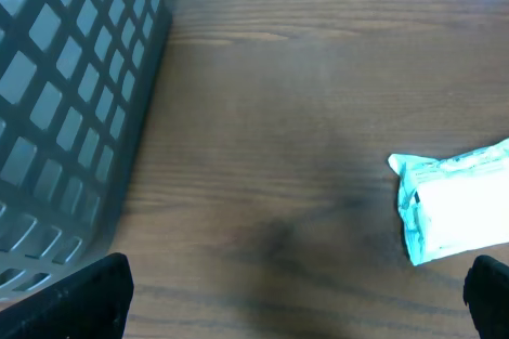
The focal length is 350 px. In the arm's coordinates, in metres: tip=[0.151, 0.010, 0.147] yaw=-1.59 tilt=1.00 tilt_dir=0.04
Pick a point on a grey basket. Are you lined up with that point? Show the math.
Grey basket: pixel (59, 18)
Spot straight below the gripper: (318, 326)
Gap right in the image ≈ -0.138 m
Gap up in the image ≈ 0.146 m
Image right, in the arm's axes = (cos(yaw), sin(yaw)) = (cos(-1.59), sin(-1.59)) = (-0.019, -1.000)
Image up, in the arm's axes = (-sin(yaw), cos(yaw)) = (1.000, -0.019)
Move = gap right · image right + gap up · image up = -0.138 · (-0.019, -1.000) + 0.146 · (1.000, -0.019) = (0.149, 0.135) m
New position = tip + move = (0.151, 0.010) + (0.149, 0.135) = (0.300, 0.145) m
Distance to move = √(0.149² + 0.135²) = 0.201 m
Lined up (within 0.02 m)? 0.201 ≥ 0.02, so no
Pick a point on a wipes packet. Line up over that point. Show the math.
Wipes packet: pixel (482, 198)
Spot straight below the gripper: (318, 326)
Gap right in the image ≈ 0.116 m
Gap up in the image ≈ 0.075 m
Image right, in the arm's axes = (cos(yaw), sin(yaw)) = (cos(-1.59), sin(-1.59)) = (-0.019, -1.000)
Image up, in the arm's axes = (-sin(yaw), cos(yaw)) = (1.000, -0.019)
Move = gap right · image right + gap up · image up = 0.116 · (-0.019, -1.000) + 0.075 · (1.000, -0.019) = (0.073, -0.117) m
New position = tip + move = (0.151, 0.010) + (0.073, -0.117) = (0.224, -0.107) m
Distance to move = √(0.073² + (-0.117)²) = 0.138 m
Lined up before the move (within 0.02 m)? 0.138 ≥ 0.02, so no
